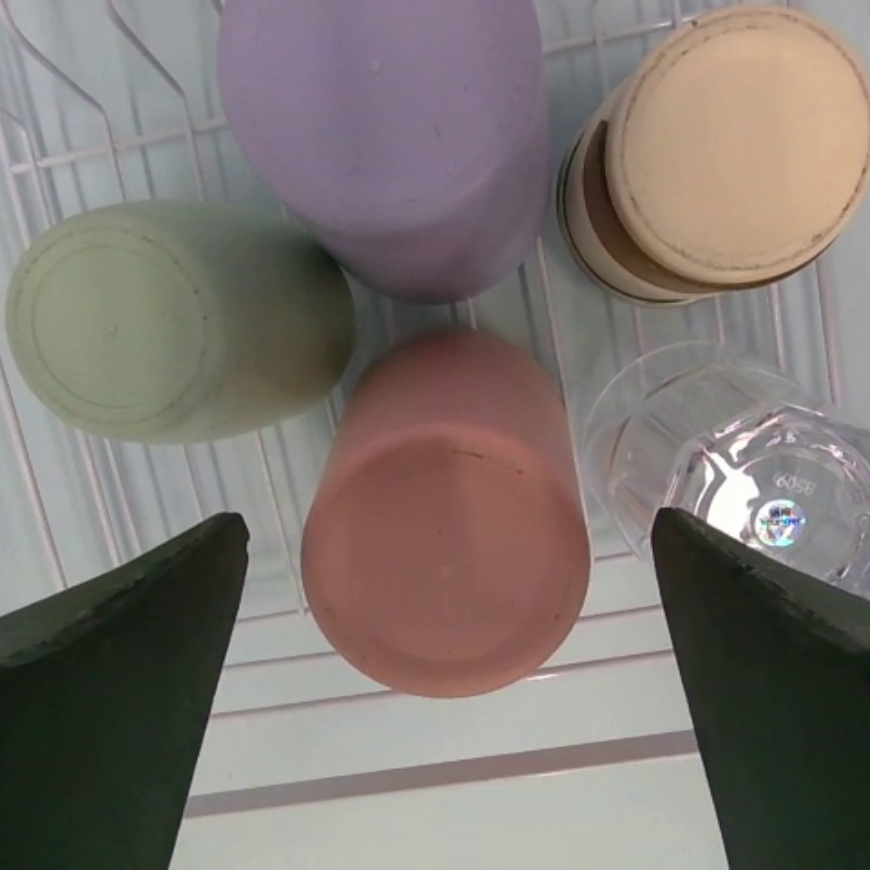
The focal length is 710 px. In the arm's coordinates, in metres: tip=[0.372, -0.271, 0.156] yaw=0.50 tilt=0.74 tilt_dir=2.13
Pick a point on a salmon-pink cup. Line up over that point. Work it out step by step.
Salmon-pink cup: at (446, 548)
Spot straight below the gripper: (447, 524)
Error right in the image ≈ 0.001 m
Error up in the image ≈ -0.003 m
Image right, in the arm's axes = (cos(yaw), sin(yaw)) = (cos(0.50), sin(0.50)) = (0.878, 0.479)
Image up, in the arm's axes = (-sin(yaw), cos(yaw)) = (-0.479, 0.878)
Move = error right · image right + error up · image up = 0.001 · (0.878, 0.479) + (-0.003) · (-0.479, 0.878) = (0.002, -0.002) m
Goal = tip + move = (0.372, -0.271) + (0.002, -0.002) = (0.374, -0.273) m
Length of the move = √(0.002² + (-0.002)²) = 0.003 m
Lined up before the move (within 0.02 m)? 0.003 < 0.02, so yes
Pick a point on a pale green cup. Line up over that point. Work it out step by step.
Pale green cup: at (169, 321)
Spot straight below the gripper: (447, 524)
Error right in the image ≈ -0.064 m
Error up in the image ≈ 0.044 m
Image right, in the arm's axes = (cos(yaw), sin(yaw)) = (cos(0.50), sin(0.50)) = (0.878, 0.479)
Image up, in the arm's axes = (-sin(yaw), cos(yaw)) = (-0.479, 0.878)
Move = error right · image right + error up · image up = -0.064 · (0.878, 0.479) + 0.044 · (-0.479, 0.878) = (-0.077, 0.008) m
Goal = tip + move = (0.372, -0.271) + (-0.077, 0.008) = (0.295, -0.263) m
Length of the move = √((-0.077)² + 0.008²) = 0.077 m
Lined up before the move (within 0.02 m)? 0.077 ≥ 0.02, so no
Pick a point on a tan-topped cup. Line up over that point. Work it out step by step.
Tan-topped cup: at (722, 167)
Spot straight below the gripper: (447, 524)
Error right in the image ≈ 0.066 m
Error up in the image ≈ 0.079 m
Image right, in the arm's axes = (cos(yaw), sin(yaw)) = (cos(0.50), sin(0.50)) = (0.878, 0.479)
Image up, in the arm's axes = (-sin(yaw), cos(yaw)) = (-0.479, 0.878)
Move = error right · image right + error up · image up = 0.066 · (0.878, 0.479) + 0.079 · (-0.479, 0.878) = (0.020, 0.101) m
Goal = tip + move = (0.372, -0.271) + (0.020, 0.101) = (0.392, -0.170) m
Length of the move = √(0.020² + 0.101²) = 0.103 m
Lined up before the move (within 0.02 m)? 0.103 ≥ 0.02, so no
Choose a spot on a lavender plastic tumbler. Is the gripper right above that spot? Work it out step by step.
Lavender plastic tumbler: at (390, 116)
Spot straight below the gripper: (447, 524)
Error right in the image ≈ -0.009 m
Error up in the image ≈ 0.080 m
Image right, in the arm's axes = (cos(yaw), sin(yaw)) = (cos(0.50), sin(0.50)) = (0.878, 0.479)
Image up, in the arm's axes = (-sin(yaw), cos(yaw)) = (-0.479, 0.878)
Move = error right · image right + error up · image up = -0.009 · (0.878, 0.479) + 0.080 · (-0.479, 0.878) = (-0.046, 0.066) m
Goal = tip + move = (0.372, -0.271) + (-0.046, 0.066) = (0.326, -0.205) m
Length of the move = √((-0.046)² + 0.066²) = 0.080 m
Lined up (within 0.02 m)? 0.080 ≥ 0.02, so no
